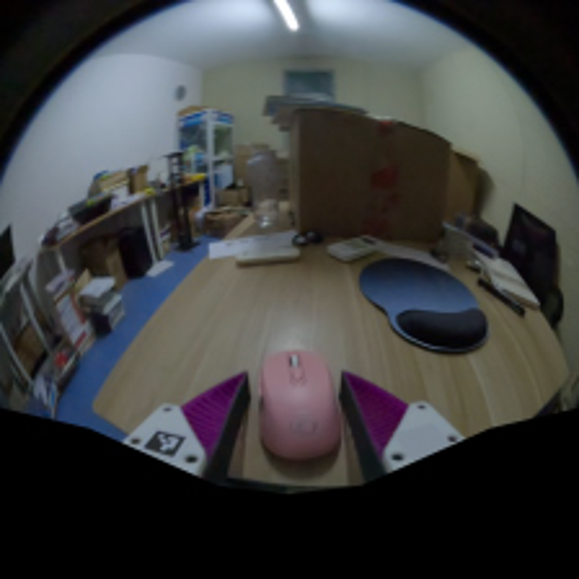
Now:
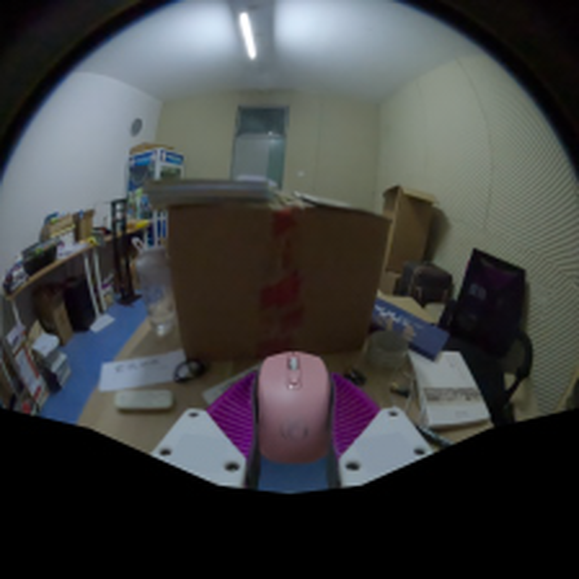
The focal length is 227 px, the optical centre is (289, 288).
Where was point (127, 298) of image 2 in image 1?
[186, 245]
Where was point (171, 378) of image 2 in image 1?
[290, 244]
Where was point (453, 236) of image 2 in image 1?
[497, 195]
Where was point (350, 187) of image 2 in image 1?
hidden
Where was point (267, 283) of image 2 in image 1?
[375, 168]
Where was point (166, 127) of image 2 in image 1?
[211, 92]
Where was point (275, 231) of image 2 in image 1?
[380, 133]
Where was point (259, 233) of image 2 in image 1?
[370, 133]
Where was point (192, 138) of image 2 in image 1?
[240, 99]
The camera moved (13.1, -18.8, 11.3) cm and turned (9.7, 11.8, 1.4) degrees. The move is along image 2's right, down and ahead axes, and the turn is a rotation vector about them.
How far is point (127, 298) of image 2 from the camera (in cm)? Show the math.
In image 1: (186, 245)
Lens distortion: too large to triangulate
Estimated depth ≈ 205.8 cm
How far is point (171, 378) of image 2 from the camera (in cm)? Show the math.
In image 1: (290, 244)
Lens distortion: too large to triangulate
Estimated depth ≈ 37.5 cm
